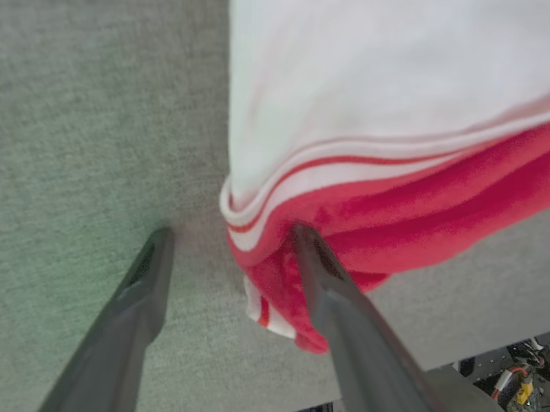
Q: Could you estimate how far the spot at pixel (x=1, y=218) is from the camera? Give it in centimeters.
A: 9.3
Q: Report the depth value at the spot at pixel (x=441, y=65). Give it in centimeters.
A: 9.9
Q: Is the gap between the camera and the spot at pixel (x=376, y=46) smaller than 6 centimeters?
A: No.
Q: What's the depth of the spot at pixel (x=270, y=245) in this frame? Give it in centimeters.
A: 10.4
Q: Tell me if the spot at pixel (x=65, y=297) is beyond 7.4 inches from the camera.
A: No.
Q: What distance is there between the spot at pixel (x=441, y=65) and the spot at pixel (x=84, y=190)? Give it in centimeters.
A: 11.1
